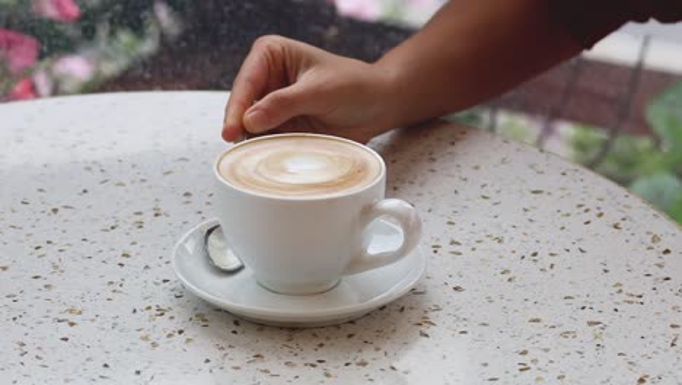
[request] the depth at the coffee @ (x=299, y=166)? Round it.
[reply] Estimated at 90 cm.
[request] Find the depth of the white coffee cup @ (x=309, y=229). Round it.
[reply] It's about 86 cm away.
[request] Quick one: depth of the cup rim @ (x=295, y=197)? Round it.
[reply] Looks like 85 cm.
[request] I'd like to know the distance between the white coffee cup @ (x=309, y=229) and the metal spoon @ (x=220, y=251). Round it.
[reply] Just about 10 cm.
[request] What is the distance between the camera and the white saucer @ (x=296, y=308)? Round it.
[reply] Approximately 87 cm.
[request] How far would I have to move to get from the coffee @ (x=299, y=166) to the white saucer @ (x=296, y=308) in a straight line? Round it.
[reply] About 8 cm, straight-line.
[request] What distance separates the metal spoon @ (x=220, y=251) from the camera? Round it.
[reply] It's roughly 94 cm from the lens.
